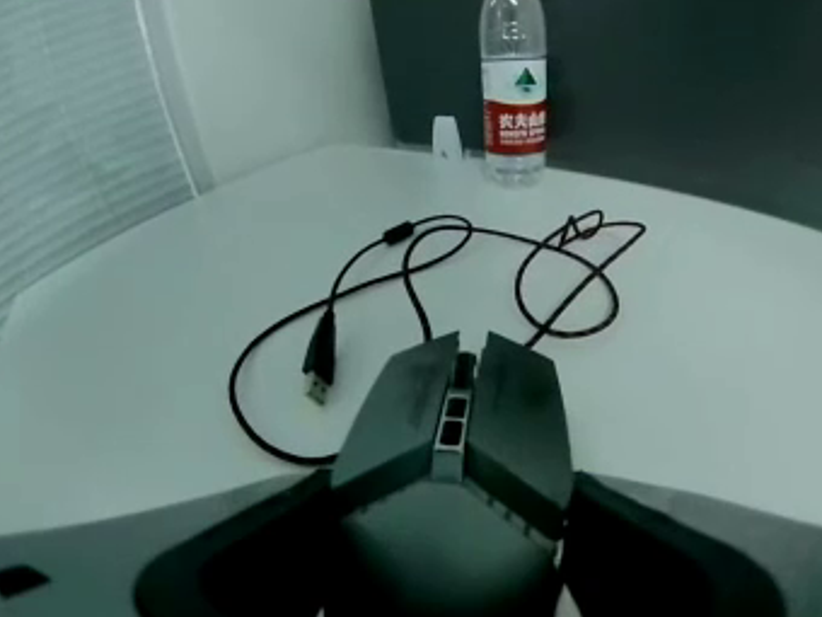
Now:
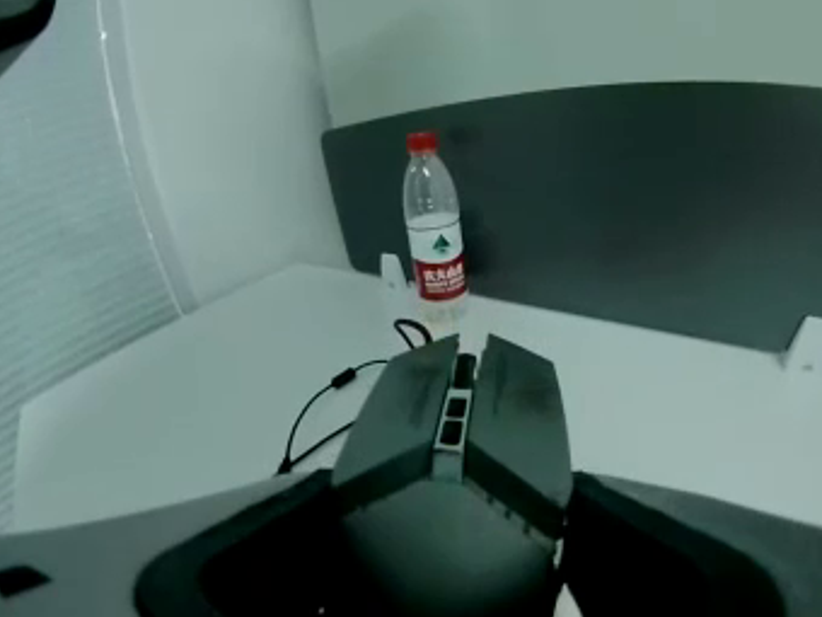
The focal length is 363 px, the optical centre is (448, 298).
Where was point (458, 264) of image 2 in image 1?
[541, 112]
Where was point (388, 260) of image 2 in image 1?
[442, 124]
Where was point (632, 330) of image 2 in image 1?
[734, 211]
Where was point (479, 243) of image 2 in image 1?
[559, 99]
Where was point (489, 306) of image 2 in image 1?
[565, 178]
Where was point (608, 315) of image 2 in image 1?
[706, 193]
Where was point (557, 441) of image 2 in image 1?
on the gripper
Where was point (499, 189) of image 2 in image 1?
[592, 32]
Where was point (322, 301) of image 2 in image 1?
[361, 172]
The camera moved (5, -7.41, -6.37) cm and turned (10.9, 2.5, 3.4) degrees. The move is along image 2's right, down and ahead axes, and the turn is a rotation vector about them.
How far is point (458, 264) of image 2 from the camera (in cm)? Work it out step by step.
Same point in image 1: (541, 112)
Lens distortion: too large to triangulate
Depth ≈ 40.8 cm
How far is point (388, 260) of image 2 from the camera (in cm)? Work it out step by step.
Same point in image 1: (442, 124)
Lens distortion: too large to triangulate
Depth ≈ 53.5 cm
